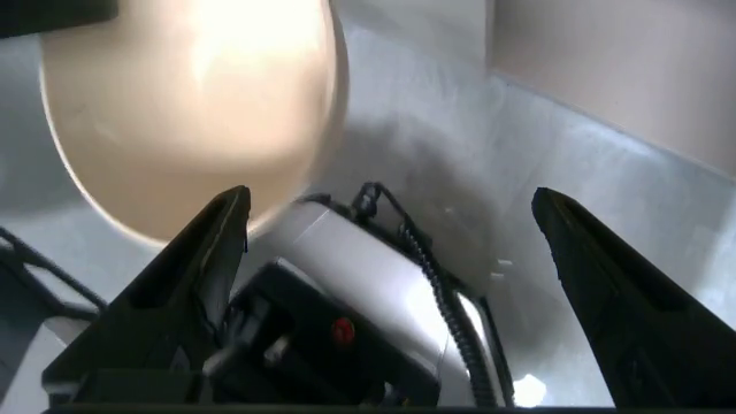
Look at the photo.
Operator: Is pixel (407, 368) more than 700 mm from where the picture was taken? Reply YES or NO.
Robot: NO.
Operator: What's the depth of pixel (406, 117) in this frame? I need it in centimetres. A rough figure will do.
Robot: 65
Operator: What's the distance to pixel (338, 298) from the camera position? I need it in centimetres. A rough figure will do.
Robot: 45
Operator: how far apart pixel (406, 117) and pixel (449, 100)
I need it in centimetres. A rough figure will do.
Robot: 8
